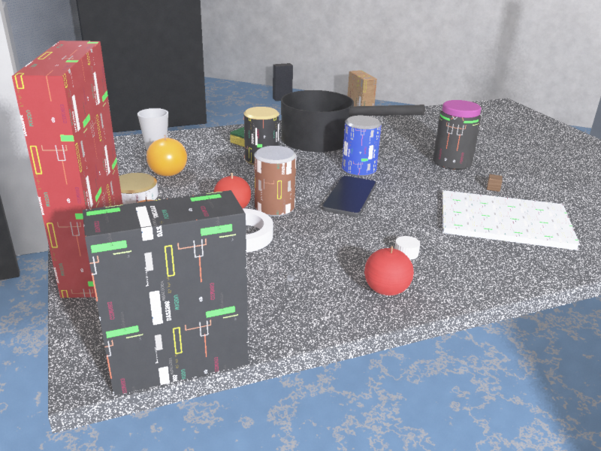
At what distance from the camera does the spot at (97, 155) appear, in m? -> 0.794
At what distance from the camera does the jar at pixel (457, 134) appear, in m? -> 1.194
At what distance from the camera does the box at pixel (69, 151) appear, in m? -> 0.698
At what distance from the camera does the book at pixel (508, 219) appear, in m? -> 1.023
